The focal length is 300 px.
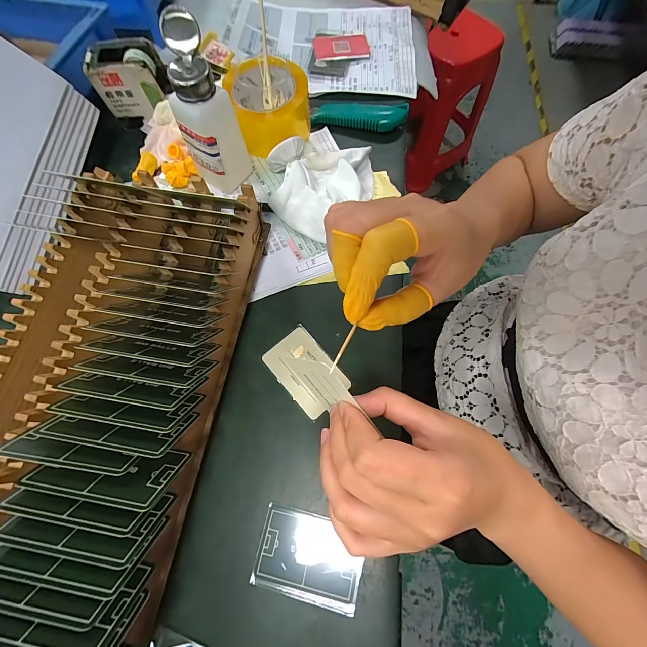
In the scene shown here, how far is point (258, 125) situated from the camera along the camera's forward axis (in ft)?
1.22

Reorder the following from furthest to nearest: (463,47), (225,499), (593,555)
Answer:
(463,47)
(225,499)
(593,555)

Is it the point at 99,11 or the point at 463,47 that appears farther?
the point at 463,47

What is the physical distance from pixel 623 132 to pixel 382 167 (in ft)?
0.79

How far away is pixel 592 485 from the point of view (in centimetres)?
20.4

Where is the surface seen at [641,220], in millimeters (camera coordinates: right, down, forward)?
(203, -65, 190)

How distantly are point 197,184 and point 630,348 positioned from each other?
382mm

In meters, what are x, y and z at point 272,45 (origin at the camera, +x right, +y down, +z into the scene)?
(-0.078, -0.420, 0.450)

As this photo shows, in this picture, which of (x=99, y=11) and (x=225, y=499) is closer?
(x=225, y=499)

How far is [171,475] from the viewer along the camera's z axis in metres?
0.20

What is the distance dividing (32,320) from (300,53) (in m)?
0.52

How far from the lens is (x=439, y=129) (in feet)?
3.64

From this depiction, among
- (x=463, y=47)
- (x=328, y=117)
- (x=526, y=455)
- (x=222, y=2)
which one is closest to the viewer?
(x=526, y=455)

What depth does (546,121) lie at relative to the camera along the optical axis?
143.8cm

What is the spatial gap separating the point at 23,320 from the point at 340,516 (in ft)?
0.99

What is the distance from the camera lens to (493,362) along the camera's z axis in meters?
0.35

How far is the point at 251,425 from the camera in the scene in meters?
0.29

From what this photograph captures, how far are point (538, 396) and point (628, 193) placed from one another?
15.6cm

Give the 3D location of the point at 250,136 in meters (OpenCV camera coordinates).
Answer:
(-0.095, -0.243, 0.389)

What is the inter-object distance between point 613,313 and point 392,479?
0.21m

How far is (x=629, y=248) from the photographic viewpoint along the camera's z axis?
19.6 centimetres

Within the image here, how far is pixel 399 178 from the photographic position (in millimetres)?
397

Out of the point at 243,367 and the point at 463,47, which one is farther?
the point at 463,47
